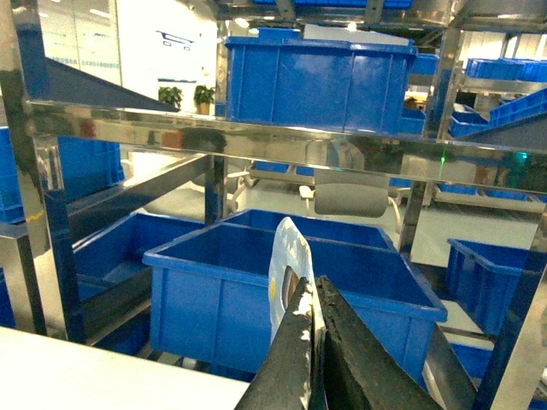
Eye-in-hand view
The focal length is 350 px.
Which object has the greater depth, the point at (x=459, y=23) or the point at (x=186, y=279)? Answer in JSON.
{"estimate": "point at (x=459, y=23)"}
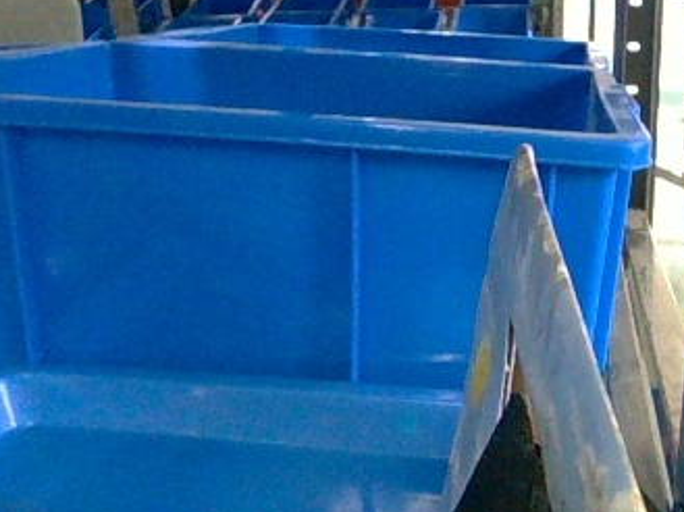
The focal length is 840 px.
Which object has the greater depth, the point at (x=612, y=458) or the point at (x=369, y=248)? Answer in JSON.
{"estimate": "point at (x=369, y=248)"}
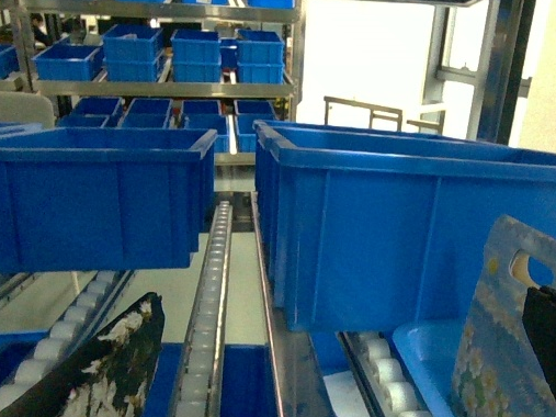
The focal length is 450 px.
Which object has the greater depth, the point at (x=205, y=373) or the point at (x=114, y=323)? Answer in JSON.
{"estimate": "point at (x=205, y=373)"}
